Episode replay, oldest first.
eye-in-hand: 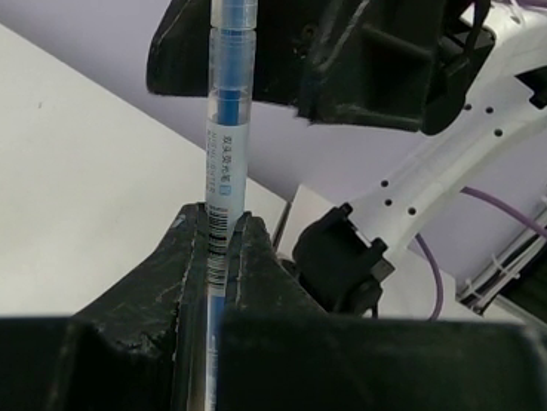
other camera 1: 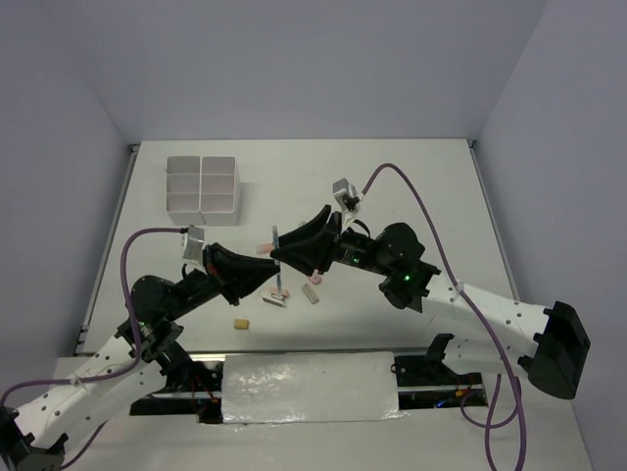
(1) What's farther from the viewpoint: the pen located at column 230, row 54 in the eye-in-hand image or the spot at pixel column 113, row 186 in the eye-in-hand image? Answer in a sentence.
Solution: The spot at pixel column 113, row 186 in the eye-in-hand image is farther.
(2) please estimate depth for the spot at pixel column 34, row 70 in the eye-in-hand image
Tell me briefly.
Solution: Estimated at 746 mm.
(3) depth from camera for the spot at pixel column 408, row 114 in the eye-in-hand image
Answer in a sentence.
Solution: I'd estimate 183 mm.
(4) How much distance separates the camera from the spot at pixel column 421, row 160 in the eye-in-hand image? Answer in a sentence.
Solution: It's about 525 mm away.
